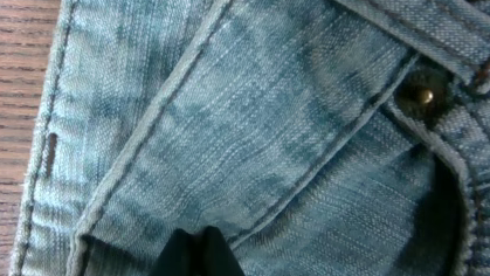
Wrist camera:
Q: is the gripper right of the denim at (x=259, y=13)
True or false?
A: False.
